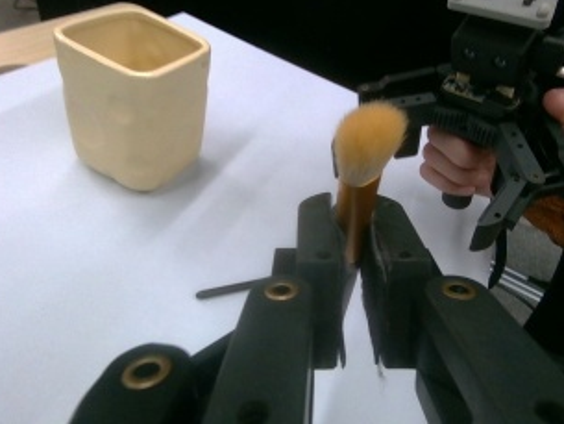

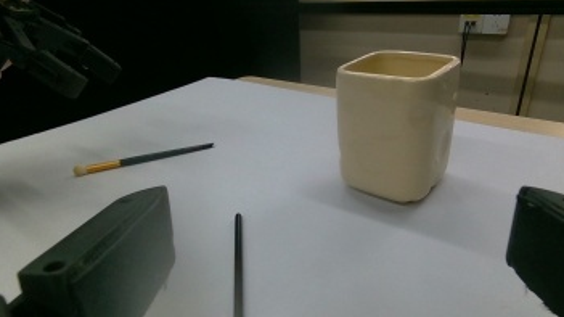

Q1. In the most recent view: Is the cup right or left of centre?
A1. right

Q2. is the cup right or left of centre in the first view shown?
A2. left

